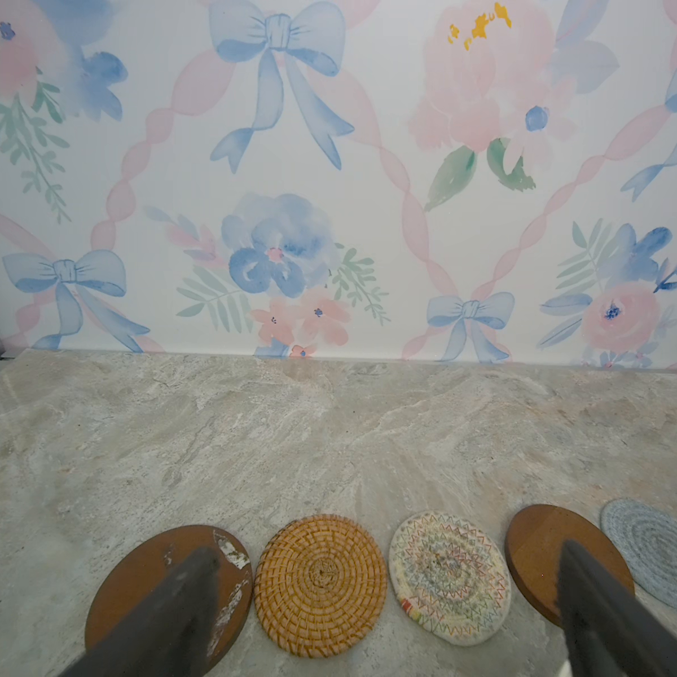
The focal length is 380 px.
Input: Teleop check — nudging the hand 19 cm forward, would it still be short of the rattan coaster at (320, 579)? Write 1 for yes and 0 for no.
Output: 0
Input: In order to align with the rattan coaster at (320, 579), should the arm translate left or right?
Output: left
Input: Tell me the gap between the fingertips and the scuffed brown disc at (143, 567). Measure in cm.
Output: 29.2 cm
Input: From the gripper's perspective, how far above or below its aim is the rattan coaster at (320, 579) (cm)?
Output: down: 20.8 cm
